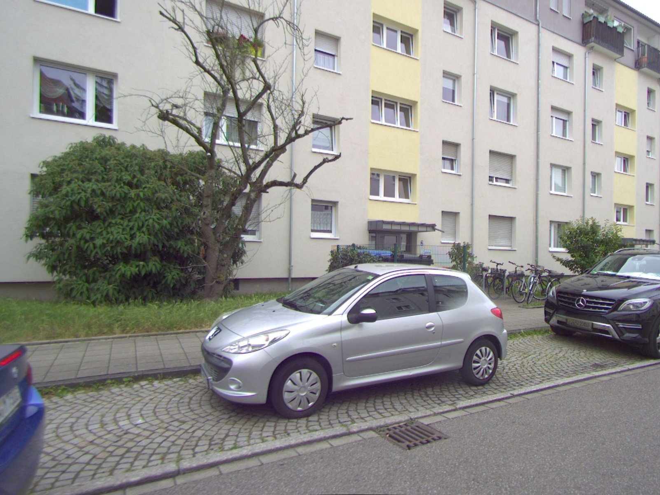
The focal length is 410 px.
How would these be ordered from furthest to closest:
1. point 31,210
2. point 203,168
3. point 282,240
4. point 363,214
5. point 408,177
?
point 408,177
point 363,214
point 282,240
point 203,168
point 31,210

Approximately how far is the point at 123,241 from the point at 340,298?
560 cm

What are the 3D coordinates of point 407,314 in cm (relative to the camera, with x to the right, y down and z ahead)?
(88, 74, 456)

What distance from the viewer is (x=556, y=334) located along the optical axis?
758 centimetres

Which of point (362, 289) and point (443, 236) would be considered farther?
point (443, 236)

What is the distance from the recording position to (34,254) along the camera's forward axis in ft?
28.9

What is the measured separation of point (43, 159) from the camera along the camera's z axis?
10506 mm

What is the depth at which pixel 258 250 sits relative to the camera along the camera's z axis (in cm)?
1290

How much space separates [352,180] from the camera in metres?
14.4

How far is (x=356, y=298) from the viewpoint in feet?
14.3

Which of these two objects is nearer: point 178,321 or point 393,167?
point 178,321

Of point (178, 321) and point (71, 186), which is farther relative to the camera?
point (71, 186)

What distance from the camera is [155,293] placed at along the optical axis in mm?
8943

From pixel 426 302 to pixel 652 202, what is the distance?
2703 cm

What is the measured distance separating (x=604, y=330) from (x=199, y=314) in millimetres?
7017

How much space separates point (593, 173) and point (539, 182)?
16.4 feet

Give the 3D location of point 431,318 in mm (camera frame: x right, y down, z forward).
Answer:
(1180, 784, 4611)

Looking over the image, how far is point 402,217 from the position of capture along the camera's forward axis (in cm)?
1535

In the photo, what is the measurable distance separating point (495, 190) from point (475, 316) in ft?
46.6

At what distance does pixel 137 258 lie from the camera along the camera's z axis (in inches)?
338

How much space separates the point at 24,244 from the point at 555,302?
39.2 ft

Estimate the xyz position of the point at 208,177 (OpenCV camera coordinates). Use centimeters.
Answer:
(-258, -142, 887)

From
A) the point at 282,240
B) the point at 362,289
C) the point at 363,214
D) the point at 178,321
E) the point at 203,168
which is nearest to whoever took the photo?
the point at 362,289
